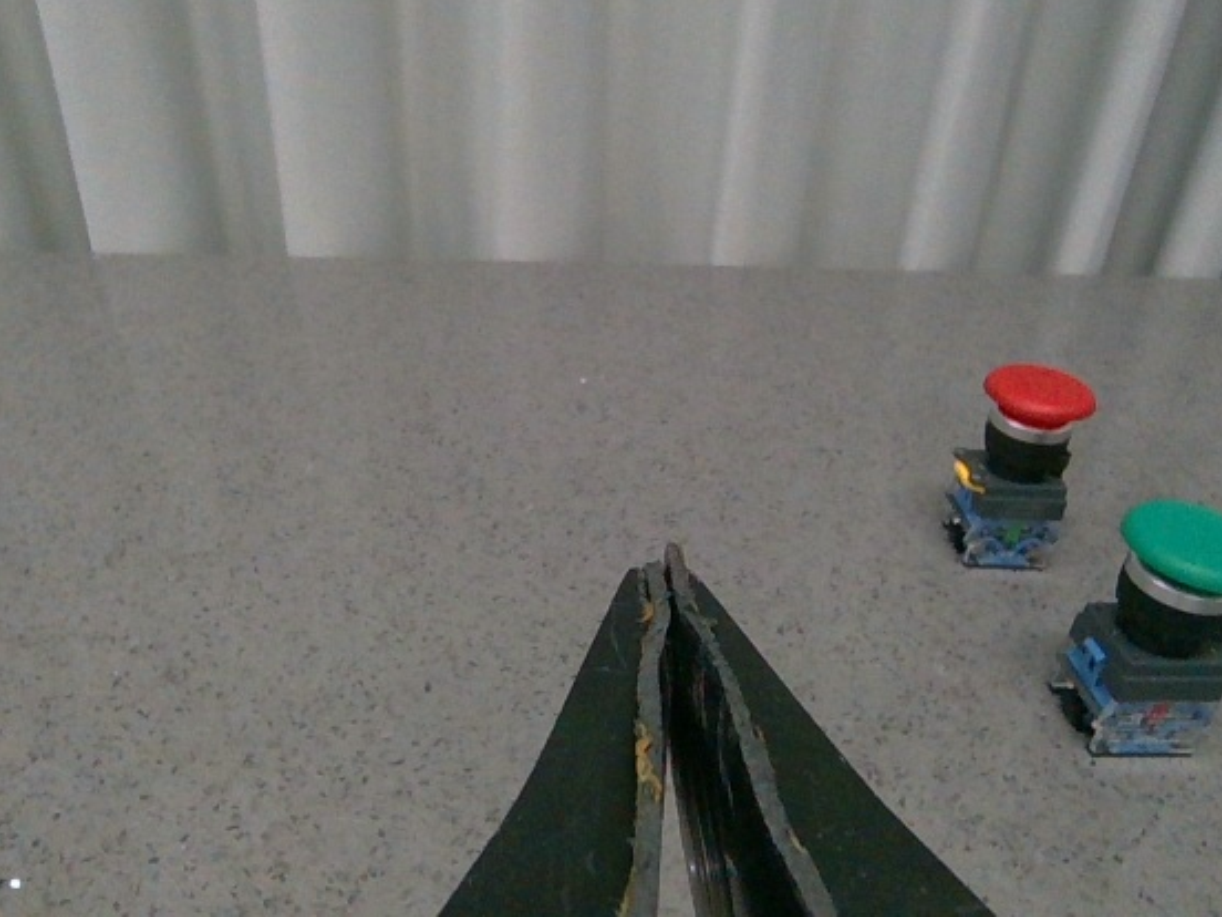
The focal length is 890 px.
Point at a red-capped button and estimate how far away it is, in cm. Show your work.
Pixel: (1043, 397)
Opposite edges: (990, 396), (1094, 396)
Apparent span = 1094 - 990 = 104 px
True span ≈ 3.6 cm
Distance = focal length × true span / apparent span = 890 × 3.6 / 104 = 30.8 cm
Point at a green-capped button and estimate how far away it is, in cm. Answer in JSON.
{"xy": [1192, 545], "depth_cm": 24.1}
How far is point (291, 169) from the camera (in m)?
0.623
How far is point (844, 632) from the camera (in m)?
0.316
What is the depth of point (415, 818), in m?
0.247
